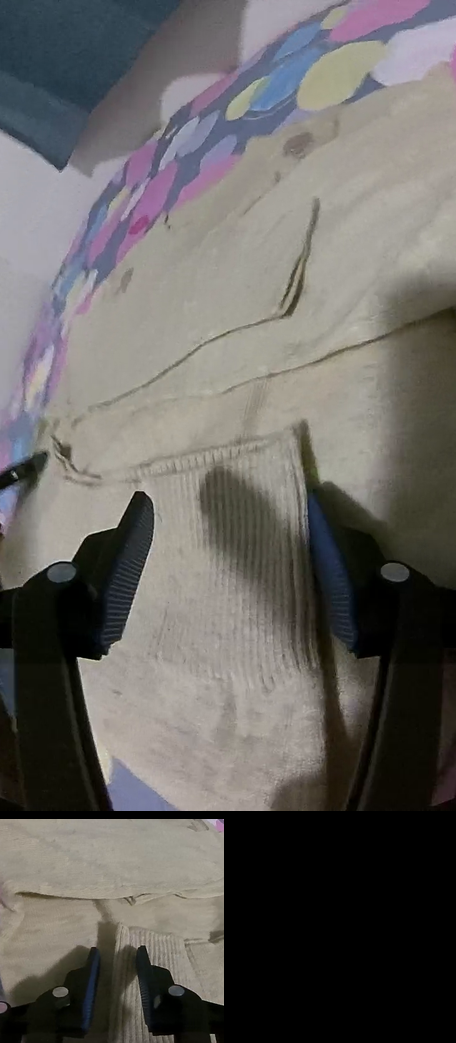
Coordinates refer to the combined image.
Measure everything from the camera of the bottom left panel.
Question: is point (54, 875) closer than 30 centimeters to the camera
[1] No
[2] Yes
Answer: 2

